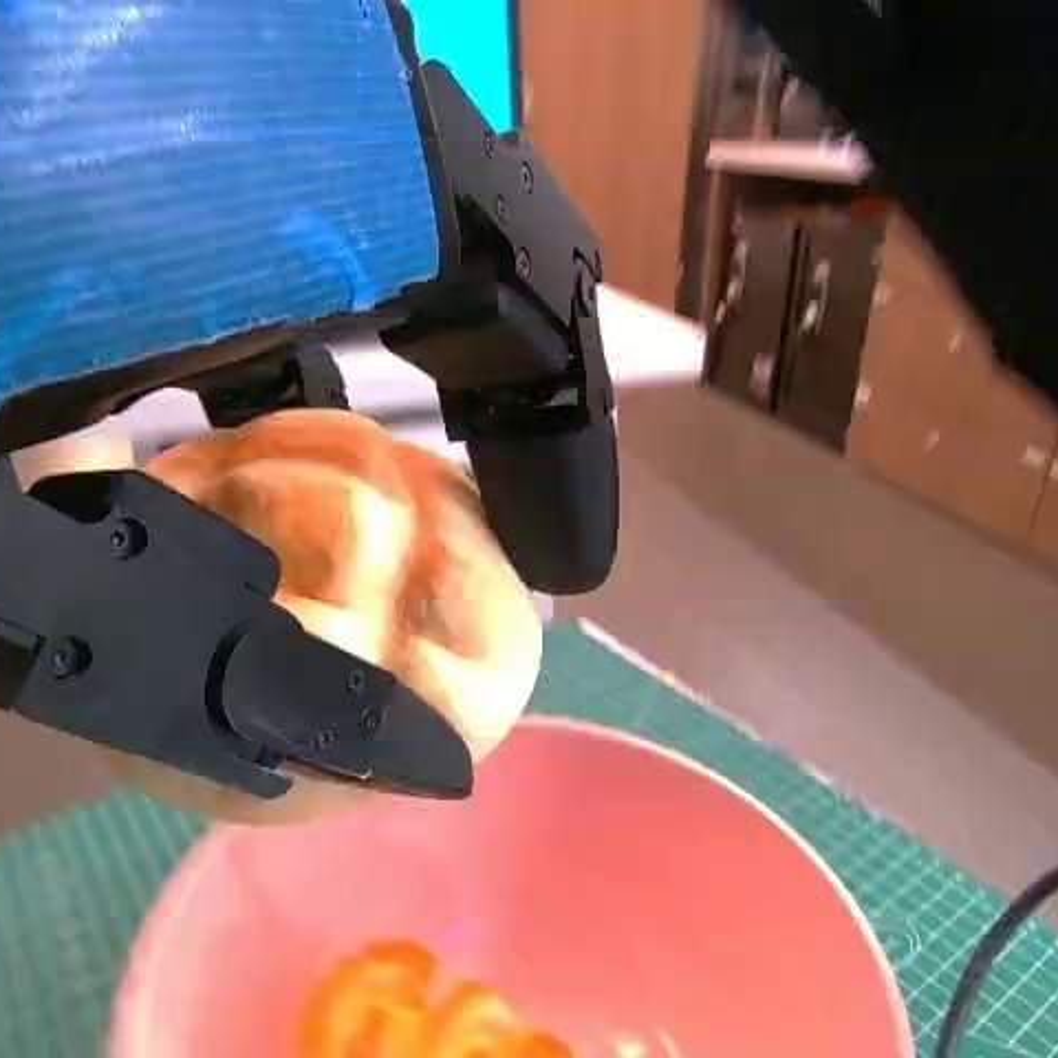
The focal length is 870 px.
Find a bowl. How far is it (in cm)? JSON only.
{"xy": [607, 882], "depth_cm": 29.7}
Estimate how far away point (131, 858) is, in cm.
38.4
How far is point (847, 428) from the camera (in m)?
2.551
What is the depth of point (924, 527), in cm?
217.4
